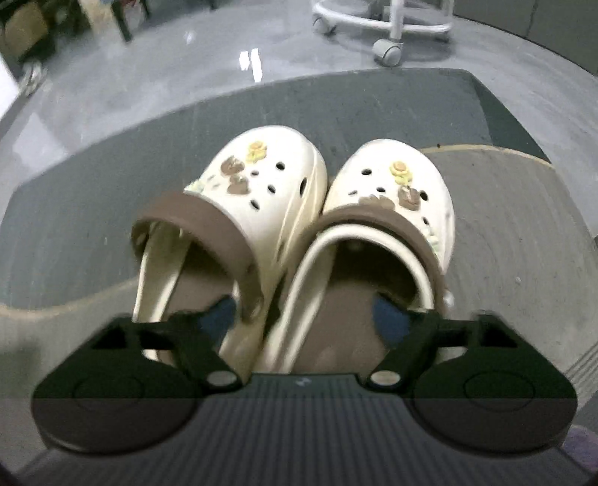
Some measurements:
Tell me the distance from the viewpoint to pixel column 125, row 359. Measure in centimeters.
5.8 cm or so.
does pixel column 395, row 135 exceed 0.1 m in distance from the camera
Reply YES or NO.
YES
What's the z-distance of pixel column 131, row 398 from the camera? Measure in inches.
Roughly 1.8 in.
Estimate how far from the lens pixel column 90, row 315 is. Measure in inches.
8.8 in from the camera.
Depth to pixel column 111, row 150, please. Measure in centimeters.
Roughly 36.6 cm.
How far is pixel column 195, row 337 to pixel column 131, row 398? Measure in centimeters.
roughly 3.4 cm
